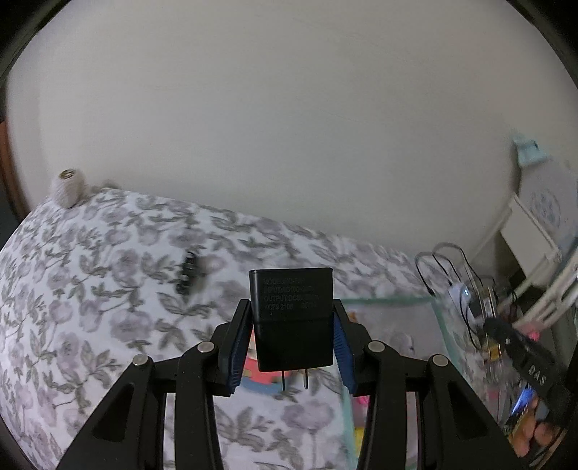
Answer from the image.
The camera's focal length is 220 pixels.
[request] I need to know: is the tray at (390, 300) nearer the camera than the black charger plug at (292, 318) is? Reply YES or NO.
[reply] NO
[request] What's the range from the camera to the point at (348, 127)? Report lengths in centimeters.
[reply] 36.6 cm
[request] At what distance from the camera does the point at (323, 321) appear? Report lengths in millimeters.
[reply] 103 mm
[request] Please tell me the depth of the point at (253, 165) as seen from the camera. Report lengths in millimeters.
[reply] 436 mm
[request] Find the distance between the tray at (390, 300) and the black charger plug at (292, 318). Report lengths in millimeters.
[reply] 318 mm
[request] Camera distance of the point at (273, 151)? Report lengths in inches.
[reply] 16.2 in
